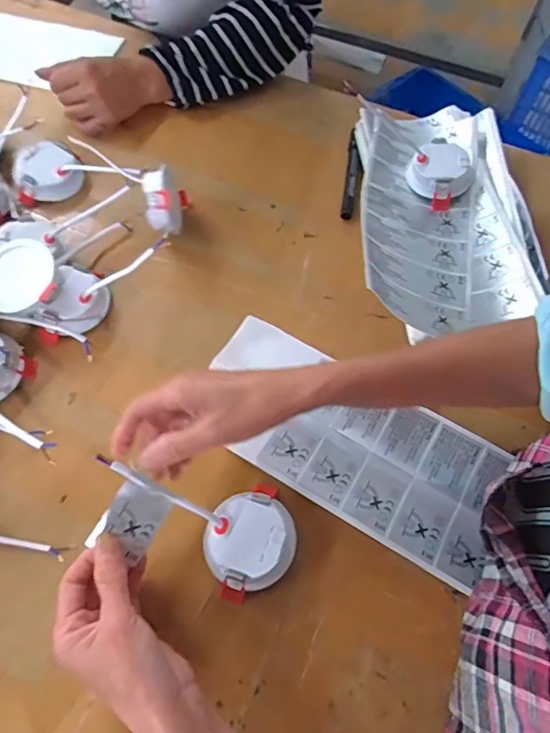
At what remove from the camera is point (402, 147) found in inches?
23.06

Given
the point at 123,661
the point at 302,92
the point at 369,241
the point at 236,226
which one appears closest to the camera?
the point at 123,661

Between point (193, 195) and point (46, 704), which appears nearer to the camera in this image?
point (46, 704)

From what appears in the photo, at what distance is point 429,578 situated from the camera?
16.47 inches

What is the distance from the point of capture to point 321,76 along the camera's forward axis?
2.135m

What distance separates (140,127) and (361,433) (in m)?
0.458

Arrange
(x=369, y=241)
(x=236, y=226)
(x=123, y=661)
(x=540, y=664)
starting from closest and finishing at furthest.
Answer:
1. (x=540, y=664)
2. (x=123, y=661)
3. (x=369, y=241)
4. (x=236, y=226)

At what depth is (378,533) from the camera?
0.428 meters

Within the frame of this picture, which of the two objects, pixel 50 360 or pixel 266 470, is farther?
pixel 50 360

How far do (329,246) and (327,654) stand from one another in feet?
1.257

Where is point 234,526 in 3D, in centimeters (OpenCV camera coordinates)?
(-3.1, 12.4, 41.3)

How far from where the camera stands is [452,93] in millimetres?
1569

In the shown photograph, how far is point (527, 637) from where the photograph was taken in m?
0.264

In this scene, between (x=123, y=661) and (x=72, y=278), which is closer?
(x=123, y=661)

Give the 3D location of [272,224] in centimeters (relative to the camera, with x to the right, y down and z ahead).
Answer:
(-0.3, -16.4, 57.2)

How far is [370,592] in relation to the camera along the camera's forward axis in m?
0.420

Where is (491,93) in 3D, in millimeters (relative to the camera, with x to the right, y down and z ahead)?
(781, -989, 1750)

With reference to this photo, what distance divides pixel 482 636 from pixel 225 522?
19.6 cm

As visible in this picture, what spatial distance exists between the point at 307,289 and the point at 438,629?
1.060ft

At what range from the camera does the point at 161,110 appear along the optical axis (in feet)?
2.062

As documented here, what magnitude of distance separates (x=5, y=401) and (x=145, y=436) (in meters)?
0.173

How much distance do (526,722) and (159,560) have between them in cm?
28.3

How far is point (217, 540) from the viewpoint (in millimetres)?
409
